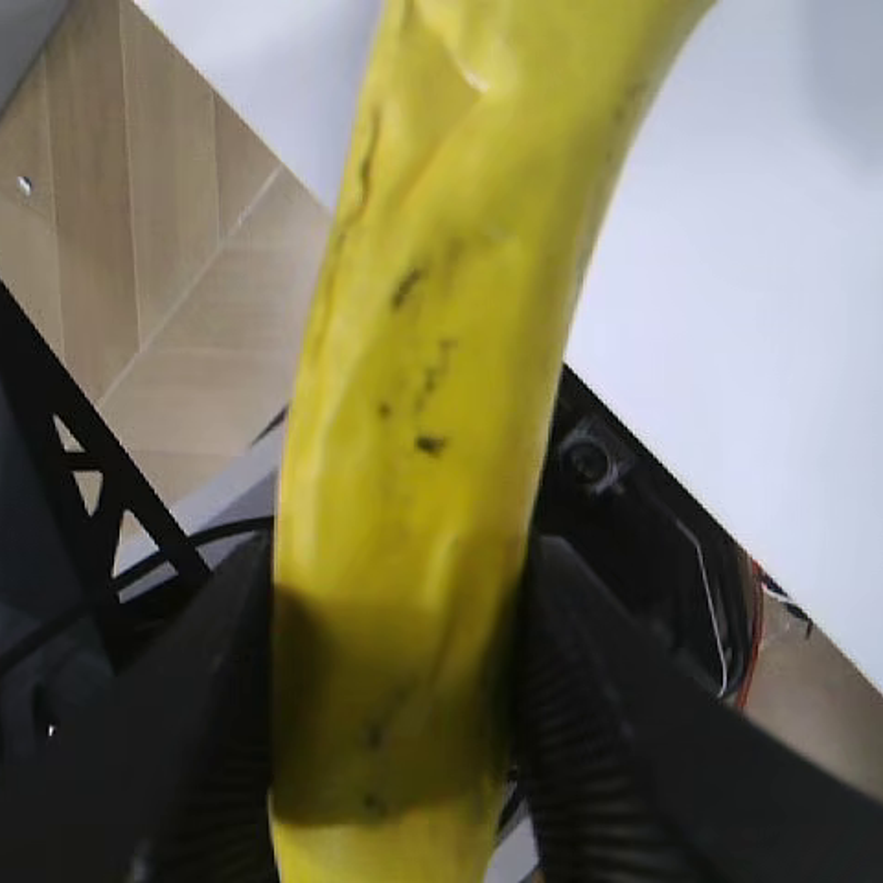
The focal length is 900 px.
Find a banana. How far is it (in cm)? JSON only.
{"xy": [503, 105], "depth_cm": 9.2}
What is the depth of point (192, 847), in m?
0.069
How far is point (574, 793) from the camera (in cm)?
8.6
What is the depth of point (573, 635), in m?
0.091
